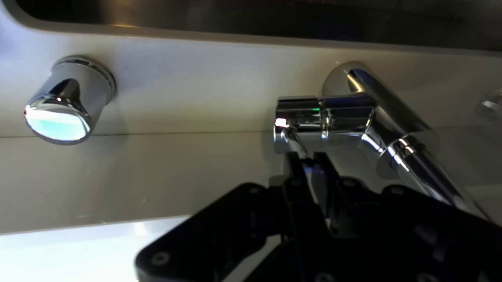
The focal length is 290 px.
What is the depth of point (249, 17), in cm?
35.3
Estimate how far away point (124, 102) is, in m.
0.257
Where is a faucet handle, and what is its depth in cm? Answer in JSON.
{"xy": [63, 109], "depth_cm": 19.0}
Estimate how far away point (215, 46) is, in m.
0.242
